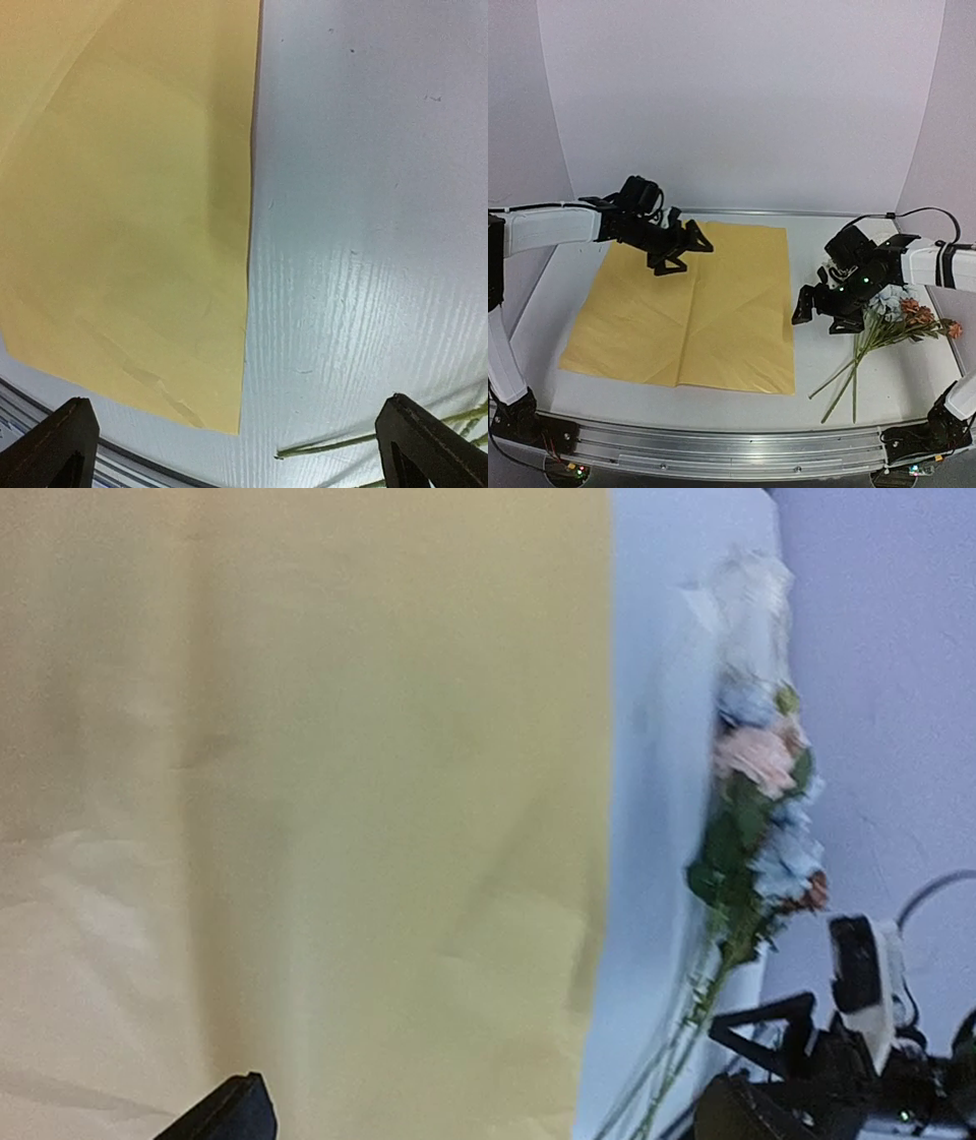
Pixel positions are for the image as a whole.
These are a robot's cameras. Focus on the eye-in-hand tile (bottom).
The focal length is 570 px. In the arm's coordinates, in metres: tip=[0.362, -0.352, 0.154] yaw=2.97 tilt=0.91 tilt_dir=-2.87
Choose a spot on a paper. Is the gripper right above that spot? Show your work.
Paper: at (290, 832)
Going straight down, the gripper lands at: (196, 935)
Error right in the image ≈ 0.043 m
Error up in the image ≈ 0.035 m
Image right, in the arm's axes = (cos(yaw), sin(yaw)) = (cos(2.97), sin(2.97)) = (-0.985, 0.171)
Image up, in the arm's axes = (-sin(yaw), cos(yaw)) = (-0.171, -0.985)
Move = error right * image right + error up * image up = 0.043 * (-0.985, 0.171) + 0.035 * (-0.171, -0.985) = (-0.048, -0.027) m
New position = tip + move = (0.362, -0.352) + (-0.048, -0.027) = (0.314, -0.379) m
Distance to move = sqrt((-0.048)^2 + (-0.027)^2) = 0.055 m
Lined up (within 0.02 m)? 0.055 >= 0.02, so no
